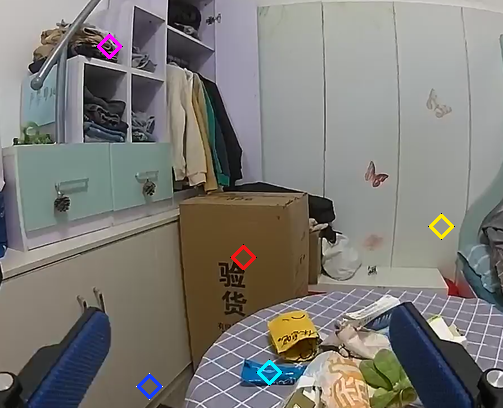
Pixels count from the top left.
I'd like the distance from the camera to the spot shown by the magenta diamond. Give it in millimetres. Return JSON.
{"value_mm": 1106}
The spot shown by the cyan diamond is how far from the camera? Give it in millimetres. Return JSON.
{"value_mm": 428}
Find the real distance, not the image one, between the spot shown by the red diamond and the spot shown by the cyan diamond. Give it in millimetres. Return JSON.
{"value_mm": 836}
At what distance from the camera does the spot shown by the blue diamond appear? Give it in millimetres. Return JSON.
{"value_mm": 1169}
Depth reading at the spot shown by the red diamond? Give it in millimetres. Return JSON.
{"value_mm": 1262}
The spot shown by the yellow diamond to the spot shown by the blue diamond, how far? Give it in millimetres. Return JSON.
{"value_mm": 1594}
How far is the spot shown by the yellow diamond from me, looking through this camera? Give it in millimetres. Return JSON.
{"value_mm": 1646}
